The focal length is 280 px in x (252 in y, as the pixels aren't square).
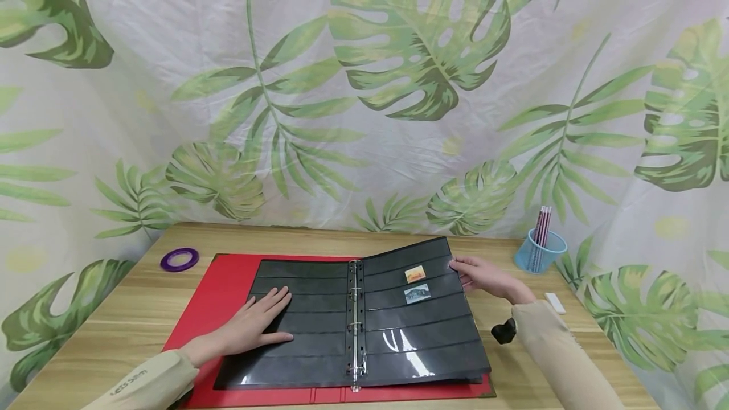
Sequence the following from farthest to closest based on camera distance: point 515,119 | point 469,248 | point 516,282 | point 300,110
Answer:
point 469,248
point 515,119
point 300,110
point 516,282

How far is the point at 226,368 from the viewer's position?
45.7cm

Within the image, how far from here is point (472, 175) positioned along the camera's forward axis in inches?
26.48

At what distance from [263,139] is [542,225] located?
2.278ft

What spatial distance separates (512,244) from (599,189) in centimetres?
25.7

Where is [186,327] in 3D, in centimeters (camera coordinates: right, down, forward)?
(-34.4, 24.4, 49.7)

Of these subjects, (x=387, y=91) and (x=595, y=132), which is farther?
(x=595, y=132)

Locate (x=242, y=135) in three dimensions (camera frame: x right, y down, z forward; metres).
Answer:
(-0.259, -0.149, 0.530)

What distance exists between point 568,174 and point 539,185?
0.219 ft

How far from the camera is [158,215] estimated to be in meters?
0.681

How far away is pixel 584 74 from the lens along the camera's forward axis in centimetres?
53.6

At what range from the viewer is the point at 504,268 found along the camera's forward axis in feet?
2.342

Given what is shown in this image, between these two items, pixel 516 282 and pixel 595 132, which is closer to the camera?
pixel 516 282

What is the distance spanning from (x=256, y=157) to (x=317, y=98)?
18.5 cm

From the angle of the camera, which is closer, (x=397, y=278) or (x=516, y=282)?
(x=516, y=282)

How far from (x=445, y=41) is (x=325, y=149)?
1.041ft

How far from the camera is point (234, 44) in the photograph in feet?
1.475

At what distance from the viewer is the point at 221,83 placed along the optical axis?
0.477m

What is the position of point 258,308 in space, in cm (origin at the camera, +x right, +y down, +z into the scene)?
(-21.8, 21.1, 50.6)

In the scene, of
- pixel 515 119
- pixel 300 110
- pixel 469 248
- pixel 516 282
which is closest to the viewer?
pixel 516 282

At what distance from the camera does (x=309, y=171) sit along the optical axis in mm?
637

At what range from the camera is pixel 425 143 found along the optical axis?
23.27 inches

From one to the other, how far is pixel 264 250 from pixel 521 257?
2.146ft
